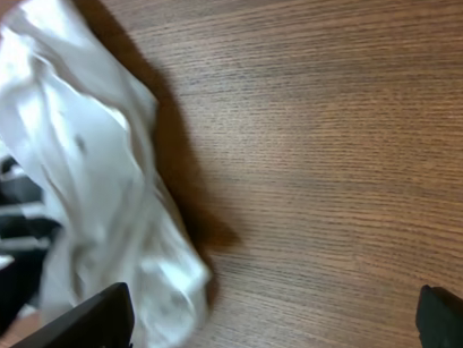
What's the offset between my fingertips and the white cloth at [71, 108], per axis of my own frame?
a: right 13.1 cm, up 1.1 cm, forward 14.7 cm b: left 13.1 cm, up 1.1 cm, forward 14.7 cm
Answer: b: left 13.1 cm, up 1.1 cm, forward 14.7 cm
